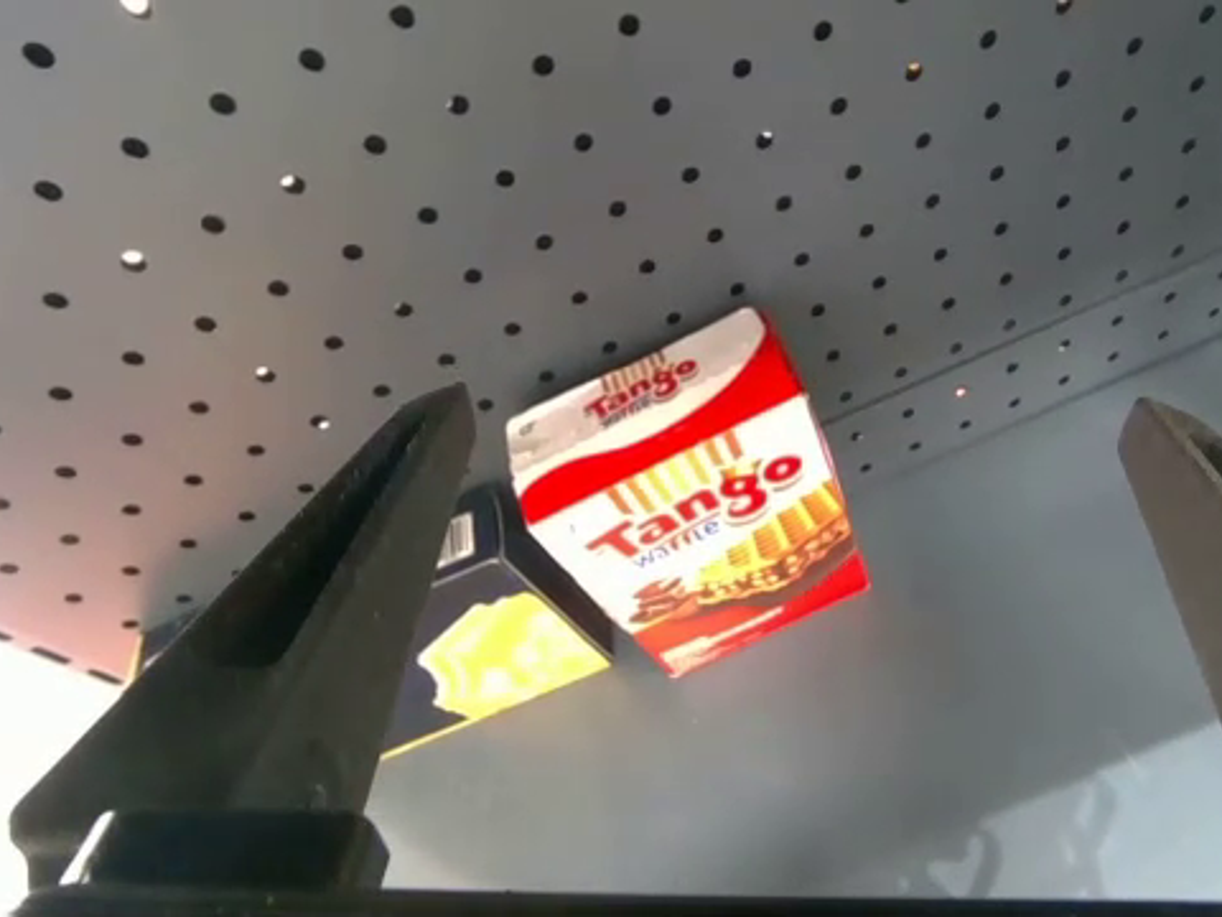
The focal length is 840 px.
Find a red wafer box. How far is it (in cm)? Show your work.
Position in the image: (670, 462)
Edge pixels: (562, 562), (822, 440)
Span in pixels = sqrt((822 - 562)^2 + (562 - 440)^2) = 287 px
True span: about 9.8 cm
Depth = focal length * true span / span in pixels = 840 * 9.8 / 287 = 28.7 cm
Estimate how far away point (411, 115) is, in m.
0.216
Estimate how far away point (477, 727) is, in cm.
38.6
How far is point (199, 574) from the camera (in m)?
0.320
